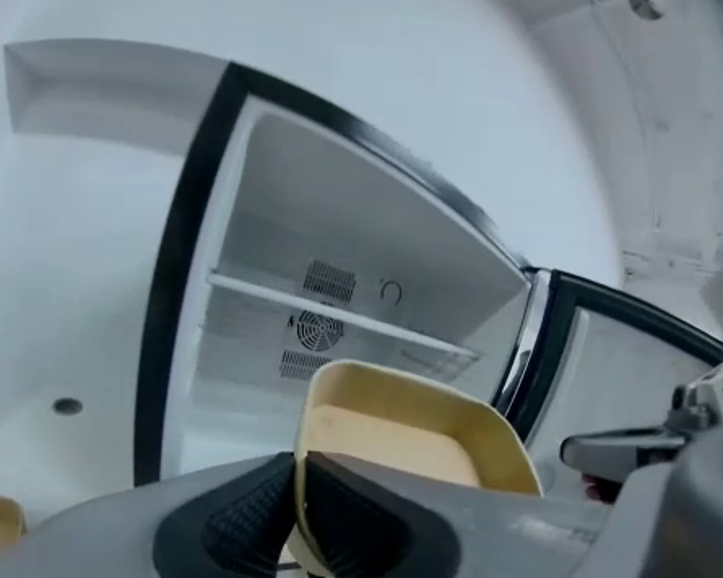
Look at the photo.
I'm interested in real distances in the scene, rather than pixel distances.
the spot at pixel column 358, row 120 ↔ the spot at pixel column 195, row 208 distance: 129 mm
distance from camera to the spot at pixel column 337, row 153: 174 mm
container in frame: YES
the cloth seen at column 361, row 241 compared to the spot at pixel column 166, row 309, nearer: No cloth in this image
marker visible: NO
